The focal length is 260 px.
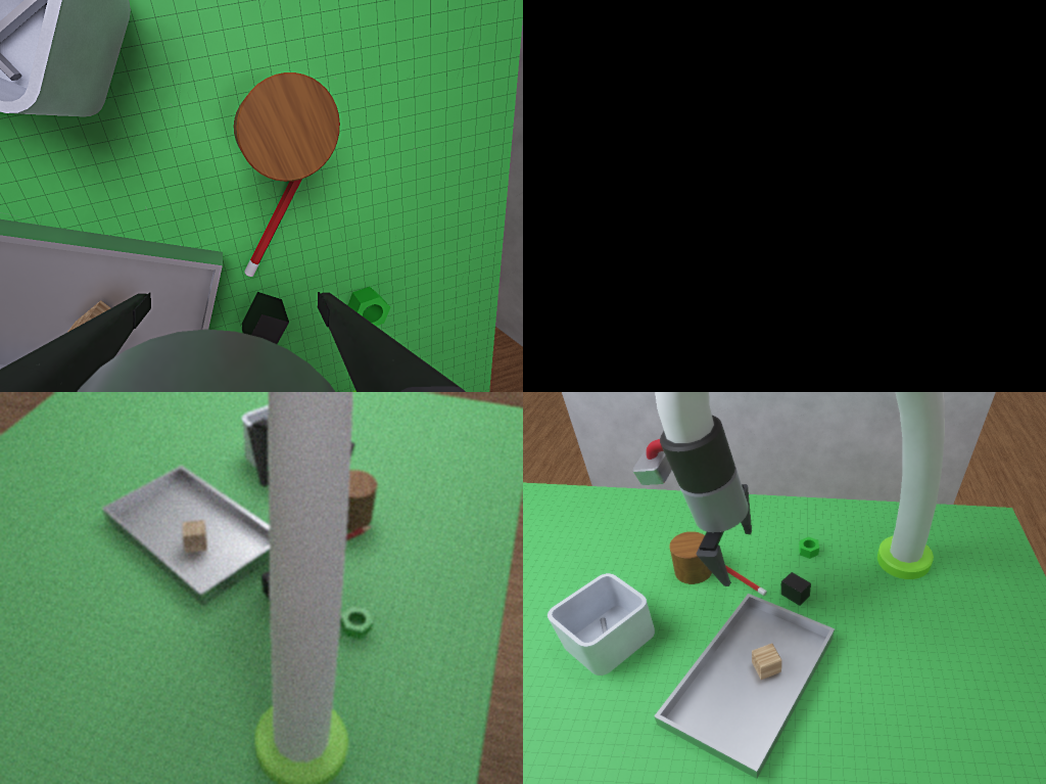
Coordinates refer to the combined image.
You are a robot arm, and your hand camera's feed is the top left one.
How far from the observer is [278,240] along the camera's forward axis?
0.753 feet

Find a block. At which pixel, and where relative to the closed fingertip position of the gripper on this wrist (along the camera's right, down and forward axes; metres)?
[266,317], offset (0.018, 0.044, 0.072)

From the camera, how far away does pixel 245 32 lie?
18.2 centimetres

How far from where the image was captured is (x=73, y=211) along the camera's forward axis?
0.199m

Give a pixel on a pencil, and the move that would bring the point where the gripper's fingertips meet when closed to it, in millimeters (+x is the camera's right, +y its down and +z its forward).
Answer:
(272, 227), offset (24, -31, 75)

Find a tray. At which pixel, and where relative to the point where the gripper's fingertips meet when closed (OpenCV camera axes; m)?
(86, 280), offset (-0.130, 0.012, 0.071)

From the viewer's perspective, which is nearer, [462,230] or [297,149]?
[297,149]

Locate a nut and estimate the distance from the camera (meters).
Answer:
(367,299), 0.242 meters

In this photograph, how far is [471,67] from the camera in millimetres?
211

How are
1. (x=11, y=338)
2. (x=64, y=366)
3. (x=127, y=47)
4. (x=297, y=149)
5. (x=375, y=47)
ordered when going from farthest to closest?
(x=11, y=338)
(x=375, y=47)
(x=127, y=47)
(x=297, y=149)
(x=64, y=366)

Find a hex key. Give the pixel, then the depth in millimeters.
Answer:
(13, 25), 157 millimeters

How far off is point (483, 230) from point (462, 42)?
17.6 cm

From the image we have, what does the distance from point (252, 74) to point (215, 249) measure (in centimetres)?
14.5

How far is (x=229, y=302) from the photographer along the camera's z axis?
0.240 m

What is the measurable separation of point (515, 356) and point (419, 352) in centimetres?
217.2

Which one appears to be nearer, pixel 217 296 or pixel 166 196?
pixel 166 196

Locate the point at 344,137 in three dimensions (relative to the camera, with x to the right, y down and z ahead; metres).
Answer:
(0.069, -0.048, 0.212)

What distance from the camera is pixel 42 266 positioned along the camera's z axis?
0.670 ft

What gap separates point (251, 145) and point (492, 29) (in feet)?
0.735

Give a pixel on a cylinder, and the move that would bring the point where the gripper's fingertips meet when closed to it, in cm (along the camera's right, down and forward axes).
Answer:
(287,127), offset (2.9, -9.6, 0.4)

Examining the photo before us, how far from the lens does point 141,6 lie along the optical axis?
0.557ft

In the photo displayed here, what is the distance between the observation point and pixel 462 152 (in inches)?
9.07

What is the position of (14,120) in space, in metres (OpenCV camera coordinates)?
(-0.171, -0.052, 0.178)
